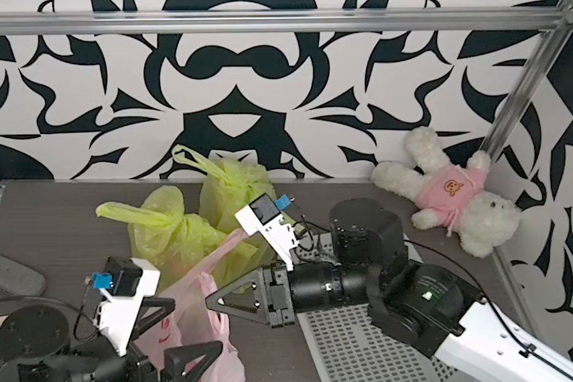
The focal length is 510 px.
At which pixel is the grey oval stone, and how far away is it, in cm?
(23, 283), 100.8 cm
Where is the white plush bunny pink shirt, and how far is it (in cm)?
(458, 200), 108.9 cm
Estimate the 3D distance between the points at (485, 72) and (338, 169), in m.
0.37
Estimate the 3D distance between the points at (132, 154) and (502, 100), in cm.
83.3
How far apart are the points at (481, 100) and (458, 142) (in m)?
0.11
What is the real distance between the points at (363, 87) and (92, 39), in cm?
57.1
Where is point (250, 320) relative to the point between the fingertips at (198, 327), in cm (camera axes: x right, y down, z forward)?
6.0, -0.8, 0.4
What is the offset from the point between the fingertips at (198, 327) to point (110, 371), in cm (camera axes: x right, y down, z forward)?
-8.4, 2.8, -8.2
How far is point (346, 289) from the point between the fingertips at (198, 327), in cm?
16.9
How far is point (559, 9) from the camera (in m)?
0.93
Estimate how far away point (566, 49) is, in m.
0.97
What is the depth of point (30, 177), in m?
1.23
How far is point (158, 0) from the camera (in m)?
0.93
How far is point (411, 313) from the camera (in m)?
0.49
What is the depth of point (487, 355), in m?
0.46
